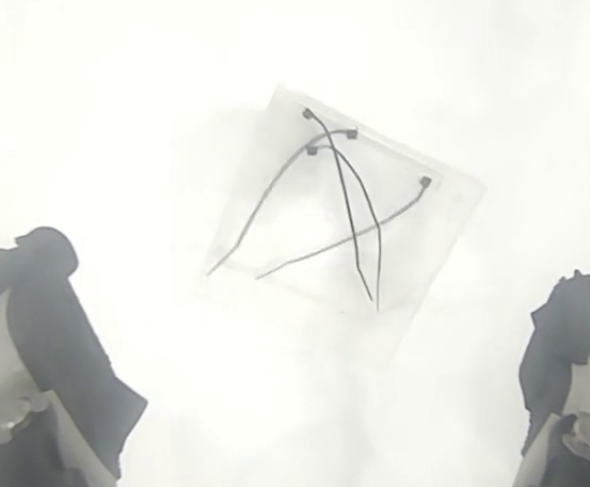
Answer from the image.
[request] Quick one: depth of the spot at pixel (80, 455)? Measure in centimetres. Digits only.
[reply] 8.2
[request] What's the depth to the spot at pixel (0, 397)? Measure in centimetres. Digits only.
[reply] 8.3
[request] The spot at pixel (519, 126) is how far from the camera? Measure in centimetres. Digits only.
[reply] 22.2
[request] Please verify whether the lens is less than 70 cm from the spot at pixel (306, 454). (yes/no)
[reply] Yes
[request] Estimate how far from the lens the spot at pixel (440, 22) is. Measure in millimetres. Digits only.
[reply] 212
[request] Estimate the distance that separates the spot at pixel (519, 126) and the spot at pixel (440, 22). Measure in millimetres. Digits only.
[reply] 60
